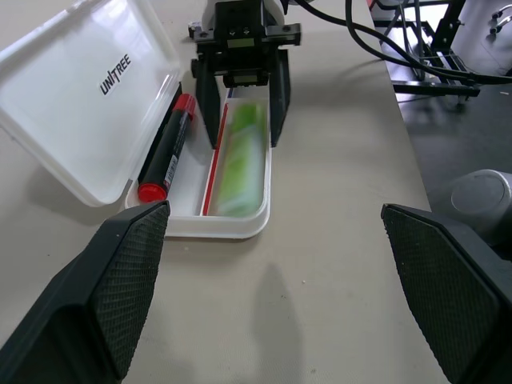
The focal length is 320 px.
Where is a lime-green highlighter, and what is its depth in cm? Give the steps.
Pixel: (242, 175)
Opposite edges: (224, 156), (264, 164)
Apparent size = sqrt((264 - 224)^2 + (164 - 156)^2) = 41 px
Physical size: about 2.9 cm
Depth = focal length * physical size / apparent size = 320 * 2.9 / 41 = 22.6 cm
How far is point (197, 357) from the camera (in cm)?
13.5
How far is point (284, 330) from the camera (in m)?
0.143
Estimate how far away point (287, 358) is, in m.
0.134
